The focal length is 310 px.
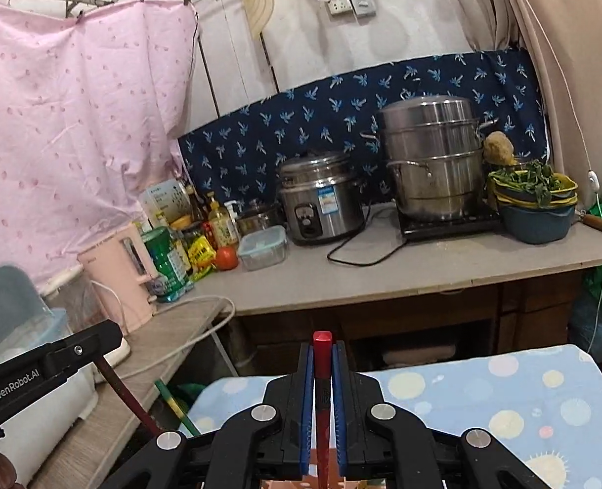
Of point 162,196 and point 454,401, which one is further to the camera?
point 162,196

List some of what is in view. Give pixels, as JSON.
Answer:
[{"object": "bright red chopstick", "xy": [322, 420]}]

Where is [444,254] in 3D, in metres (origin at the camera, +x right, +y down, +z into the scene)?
(0.341, 0.018, 0.677)

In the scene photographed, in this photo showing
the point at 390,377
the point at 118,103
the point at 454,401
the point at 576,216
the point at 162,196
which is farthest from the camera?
the point at 162,196

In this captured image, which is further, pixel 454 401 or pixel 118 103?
pixel 118 103

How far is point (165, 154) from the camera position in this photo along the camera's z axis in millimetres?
1135

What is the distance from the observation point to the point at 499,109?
32.81 inches

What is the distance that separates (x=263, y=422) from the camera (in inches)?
2.68

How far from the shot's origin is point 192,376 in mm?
732

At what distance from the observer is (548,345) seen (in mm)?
677

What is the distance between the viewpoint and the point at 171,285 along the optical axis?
0.841 meters

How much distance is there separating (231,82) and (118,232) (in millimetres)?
853

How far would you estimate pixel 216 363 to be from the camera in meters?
0.755

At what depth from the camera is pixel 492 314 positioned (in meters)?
0.690

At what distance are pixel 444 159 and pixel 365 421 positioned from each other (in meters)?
0.732

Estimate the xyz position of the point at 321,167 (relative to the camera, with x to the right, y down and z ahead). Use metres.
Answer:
(0.057, -0.224, 0.872)

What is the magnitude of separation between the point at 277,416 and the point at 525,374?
43.3 cm

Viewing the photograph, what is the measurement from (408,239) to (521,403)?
546 mm
